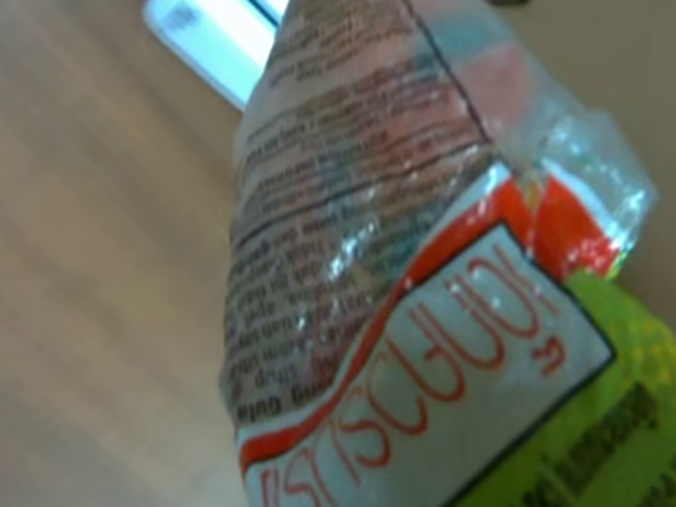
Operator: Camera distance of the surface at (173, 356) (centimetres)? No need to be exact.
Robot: It's 35 cm away.
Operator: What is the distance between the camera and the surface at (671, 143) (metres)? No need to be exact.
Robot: Depth: 0.39 m.
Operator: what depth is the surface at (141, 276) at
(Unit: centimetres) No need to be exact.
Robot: Roughly 34 cm from the viewpoint.
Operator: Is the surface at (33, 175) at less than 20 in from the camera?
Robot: yes
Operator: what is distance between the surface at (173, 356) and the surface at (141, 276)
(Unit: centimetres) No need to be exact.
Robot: ~5 cm
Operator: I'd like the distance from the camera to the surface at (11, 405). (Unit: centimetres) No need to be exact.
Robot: Approximately 31 cm.
